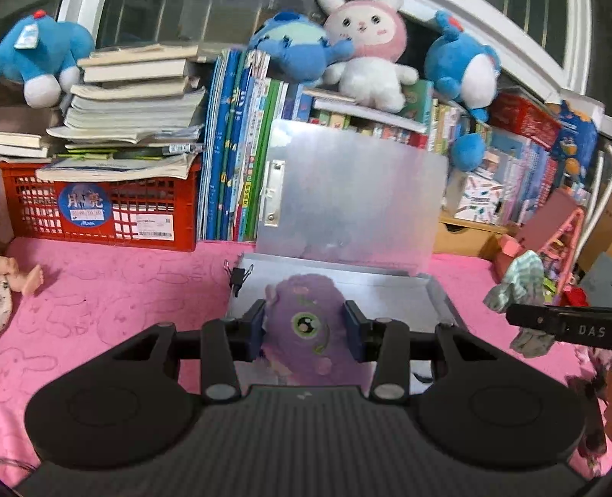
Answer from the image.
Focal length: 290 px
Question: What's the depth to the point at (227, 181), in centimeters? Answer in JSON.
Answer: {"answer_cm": 40.3}

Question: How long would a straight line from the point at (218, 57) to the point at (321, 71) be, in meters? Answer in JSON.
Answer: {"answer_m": 0.175}

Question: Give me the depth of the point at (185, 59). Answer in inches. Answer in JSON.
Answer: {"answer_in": 10.8}

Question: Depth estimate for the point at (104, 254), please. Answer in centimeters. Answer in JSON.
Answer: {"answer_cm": 35.5}

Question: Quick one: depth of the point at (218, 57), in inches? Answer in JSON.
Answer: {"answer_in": 12.1}

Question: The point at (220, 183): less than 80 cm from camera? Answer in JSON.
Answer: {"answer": true}

